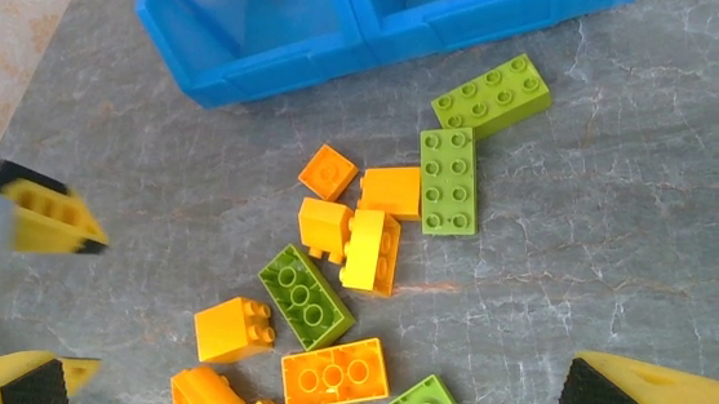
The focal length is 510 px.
> With x counting up from the image's left edge, would assigning the lime brick at [448, 150]'s x to the green brick at [313, 309] by mistake give an x that is too small or too large?
A: too large B: too small
A
> A tray lid slides in from the camera's right side. Which is hidden last: the lime brick at [448, 150] or the green brick at [313, 309]?
A: the lime brick B: the green brick
B
